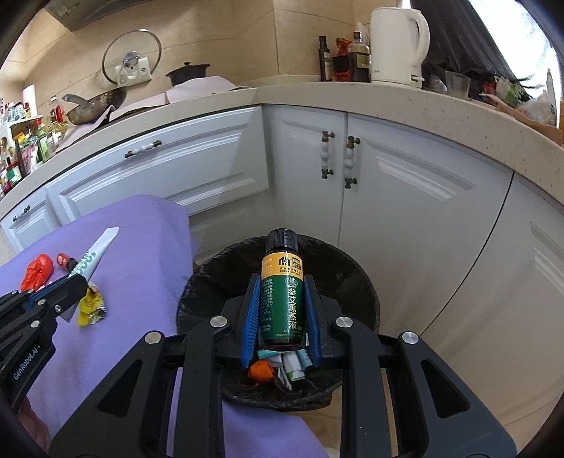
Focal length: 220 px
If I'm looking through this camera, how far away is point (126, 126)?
47.0 cm
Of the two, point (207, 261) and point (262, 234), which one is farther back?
Point (262, 234)
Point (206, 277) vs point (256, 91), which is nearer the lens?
Point (206, 277)
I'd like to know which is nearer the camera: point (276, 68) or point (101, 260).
Point (101, 260)
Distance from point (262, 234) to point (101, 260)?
77.1 cm
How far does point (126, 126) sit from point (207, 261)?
51.1 cm
